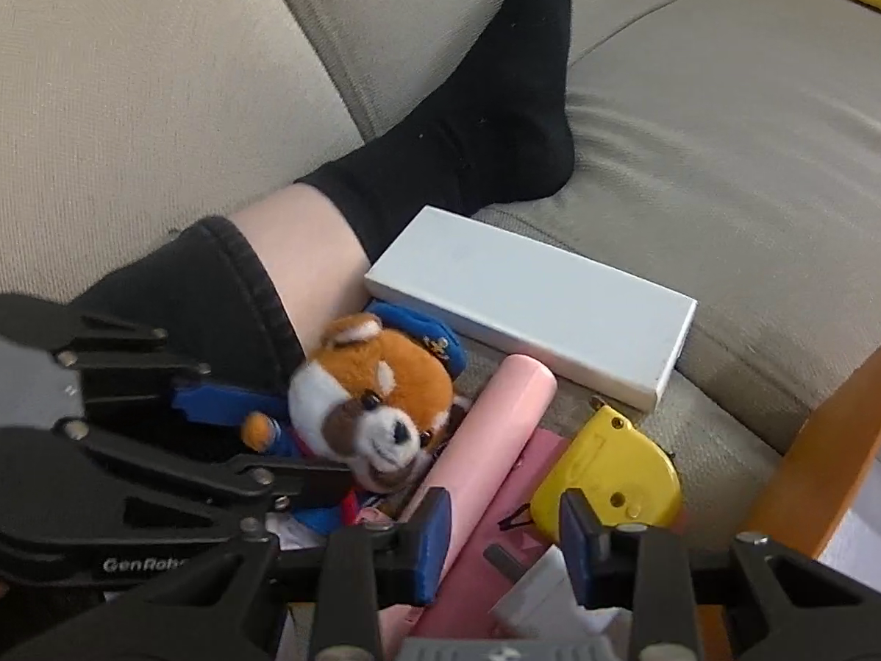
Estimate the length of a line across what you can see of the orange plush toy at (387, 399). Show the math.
Actual size ≈ 6.5 cm
Edges: (298, 368), (448, 421)
Size in pixels = √((448 − 298)² + (421 − 368)²) = 159 px
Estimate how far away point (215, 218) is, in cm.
24.6
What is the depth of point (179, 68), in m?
0.23
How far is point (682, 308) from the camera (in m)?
0.25
